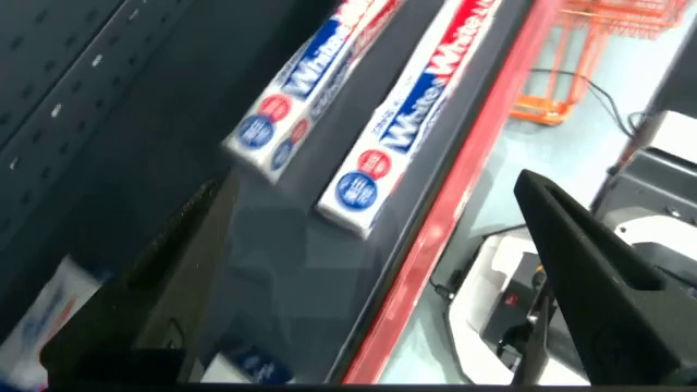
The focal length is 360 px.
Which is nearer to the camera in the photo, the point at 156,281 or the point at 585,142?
the point at 156,281

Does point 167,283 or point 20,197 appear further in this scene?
point 20,197

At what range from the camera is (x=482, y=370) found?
0.840m

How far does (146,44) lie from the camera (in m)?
0.338

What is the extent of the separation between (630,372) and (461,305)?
2.894 ft

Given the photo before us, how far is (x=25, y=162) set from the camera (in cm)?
29.2

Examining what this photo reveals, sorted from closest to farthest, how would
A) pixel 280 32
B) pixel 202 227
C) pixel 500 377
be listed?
pixel 202 227, pixel 280 32, pixel 500 377

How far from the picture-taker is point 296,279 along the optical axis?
0.923 feet

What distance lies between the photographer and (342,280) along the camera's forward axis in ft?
0.918

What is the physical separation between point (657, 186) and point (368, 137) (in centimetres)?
37.3

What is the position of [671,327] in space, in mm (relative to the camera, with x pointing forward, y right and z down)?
(70, 63, 25)

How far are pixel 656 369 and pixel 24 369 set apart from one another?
304 mm

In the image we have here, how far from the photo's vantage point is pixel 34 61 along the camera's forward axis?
0.268 metres

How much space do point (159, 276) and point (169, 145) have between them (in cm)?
26.8

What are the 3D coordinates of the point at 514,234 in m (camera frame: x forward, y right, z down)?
(0.940, 0.437, 0.094)

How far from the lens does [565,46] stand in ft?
3.811

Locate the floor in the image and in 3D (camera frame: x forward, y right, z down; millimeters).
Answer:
(566,142), at (1121, 687, -180)

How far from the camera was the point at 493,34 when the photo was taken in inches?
12.22
